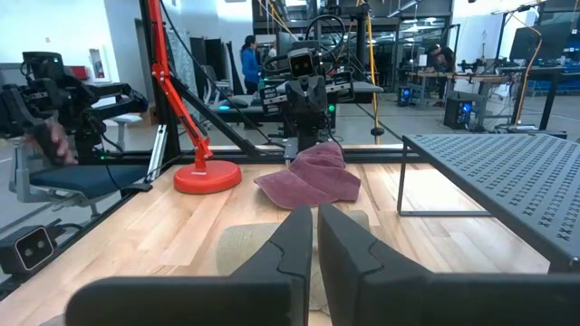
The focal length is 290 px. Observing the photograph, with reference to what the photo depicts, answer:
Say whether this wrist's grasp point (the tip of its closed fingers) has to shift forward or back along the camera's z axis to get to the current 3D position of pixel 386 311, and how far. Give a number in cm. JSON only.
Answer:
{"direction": "back", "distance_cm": 6.0}

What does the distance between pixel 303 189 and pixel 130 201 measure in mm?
340

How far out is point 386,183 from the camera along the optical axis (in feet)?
2.073

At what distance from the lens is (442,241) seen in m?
0.426

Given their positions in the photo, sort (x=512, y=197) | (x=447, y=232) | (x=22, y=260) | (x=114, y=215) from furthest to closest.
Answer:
(x=114, y=215), (x=447, y=232), (x=22, y=260), (x=512, y=197)

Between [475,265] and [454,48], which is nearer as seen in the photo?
[475,265]

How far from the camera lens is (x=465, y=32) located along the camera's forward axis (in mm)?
4412

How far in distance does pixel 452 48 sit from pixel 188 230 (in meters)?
5.283

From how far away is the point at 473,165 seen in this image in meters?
0.328

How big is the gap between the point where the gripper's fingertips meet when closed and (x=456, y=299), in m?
0.075

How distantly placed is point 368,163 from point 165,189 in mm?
491

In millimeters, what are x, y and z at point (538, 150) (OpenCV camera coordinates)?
(326, -19, 376)

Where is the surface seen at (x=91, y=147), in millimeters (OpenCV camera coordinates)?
(-528, -49, 791)

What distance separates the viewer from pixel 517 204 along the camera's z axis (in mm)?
237

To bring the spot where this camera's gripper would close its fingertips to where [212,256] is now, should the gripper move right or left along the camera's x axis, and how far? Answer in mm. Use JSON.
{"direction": "left", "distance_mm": 113}

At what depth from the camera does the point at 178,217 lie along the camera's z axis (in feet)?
1.679

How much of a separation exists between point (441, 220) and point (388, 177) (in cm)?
19.7

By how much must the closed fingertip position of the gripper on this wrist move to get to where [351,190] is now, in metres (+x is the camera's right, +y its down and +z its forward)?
(0.110, 0.029, 0.443)

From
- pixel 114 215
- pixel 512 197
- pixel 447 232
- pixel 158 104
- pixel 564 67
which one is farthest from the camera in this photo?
pixel 564 67

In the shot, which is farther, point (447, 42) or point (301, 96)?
point (447, 42)

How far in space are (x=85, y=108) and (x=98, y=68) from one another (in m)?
4.846

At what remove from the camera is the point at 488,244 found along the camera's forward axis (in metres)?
0.416

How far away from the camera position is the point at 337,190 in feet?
1.810

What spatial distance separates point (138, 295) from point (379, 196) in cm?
57.3

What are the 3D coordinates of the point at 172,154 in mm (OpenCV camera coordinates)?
(-304, -28, 780)

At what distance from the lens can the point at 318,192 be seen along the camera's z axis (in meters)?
0.544

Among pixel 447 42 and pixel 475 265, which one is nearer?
pixel 475 265
